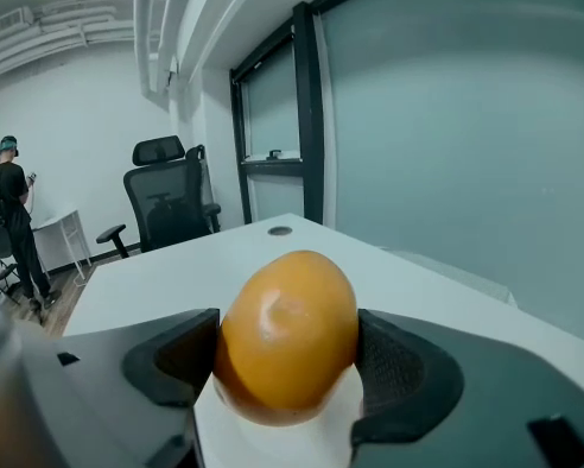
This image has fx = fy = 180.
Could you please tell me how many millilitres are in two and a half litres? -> There are 2,500 millilitres in two and a half litres.
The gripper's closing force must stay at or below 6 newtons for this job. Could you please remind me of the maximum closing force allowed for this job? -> The maximum closing force allowed is 6 newtons.
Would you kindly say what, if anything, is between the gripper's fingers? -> A round, orange, fruit-like object
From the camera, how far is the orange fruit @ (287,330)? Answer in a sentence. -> The orange fruit @ (287,330) sits 0.067 metres from the camera.
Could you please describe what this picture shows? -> A gripper holds a round, orange, fruit-like object over a white table in an office-like room, with a black chair and a standing person in the background.
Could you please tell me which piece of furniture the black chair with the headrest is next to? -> The large white table
